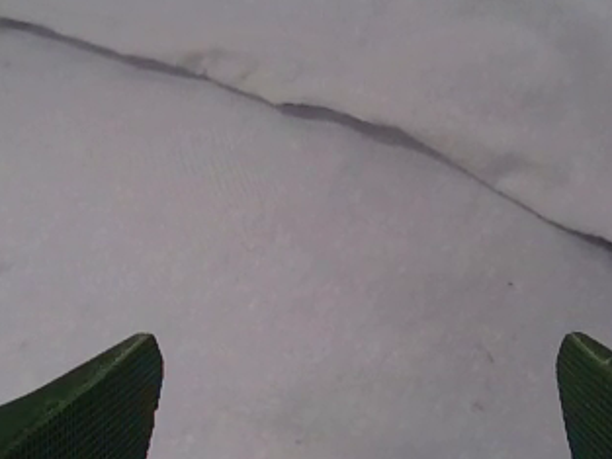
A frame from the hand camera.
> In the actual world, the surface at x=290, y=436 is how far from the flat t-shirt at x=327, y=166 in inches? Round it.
Approximately 4 in.
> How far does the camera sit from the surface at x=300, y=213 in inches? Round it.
It's 10 in away.
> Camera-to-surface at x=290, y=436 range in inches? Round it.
Close to 10 in.
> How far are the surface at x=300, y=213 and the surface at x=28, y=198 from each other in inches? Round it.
Close to 5 in.
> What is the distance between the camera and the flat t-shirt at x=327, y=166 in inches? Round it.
Somewhere near 10 in.
